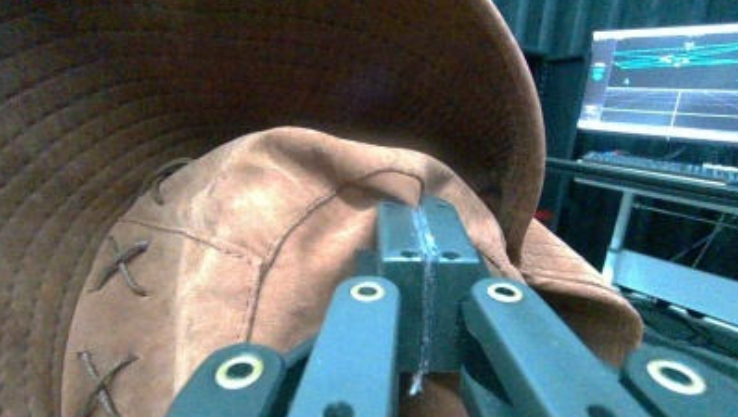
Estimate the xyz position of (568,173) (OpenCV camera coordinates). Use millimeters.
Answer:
(559, -99, 1121)

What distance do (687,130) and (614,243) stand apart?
1.529 ft

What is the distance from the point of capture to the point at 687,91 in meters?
1.30

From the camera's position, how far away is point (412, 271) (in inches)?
3.20

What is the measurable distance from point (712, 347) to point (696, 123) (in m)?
0.95

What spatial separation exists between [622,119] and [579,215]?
0.54 meters

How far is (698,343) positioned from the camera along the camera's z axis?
1.62 m

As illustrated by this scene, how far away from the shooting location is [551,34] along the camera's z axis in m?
2.02

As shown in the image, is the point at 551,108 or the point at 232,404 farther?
the point at 551,108

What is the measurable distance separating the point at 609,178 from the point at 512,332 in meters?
1.16

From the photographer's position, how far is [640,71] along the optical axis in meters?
1.38

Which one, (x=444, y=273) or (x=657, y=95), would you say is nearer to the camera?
(x=444, y=273)

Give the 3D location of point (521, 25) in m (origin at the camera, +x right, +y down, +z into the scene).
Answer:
(0.799, -0.959, 2.092)

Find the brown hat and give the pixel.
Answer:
(258, 219)

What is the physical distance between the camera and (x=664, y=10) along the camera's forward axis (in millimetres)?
1694

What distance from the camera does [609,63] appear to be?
1444 millimetres

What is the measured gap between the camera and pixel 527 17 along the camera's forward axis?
6.812 feet

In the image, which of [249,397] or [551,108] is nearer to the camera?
[249,397]
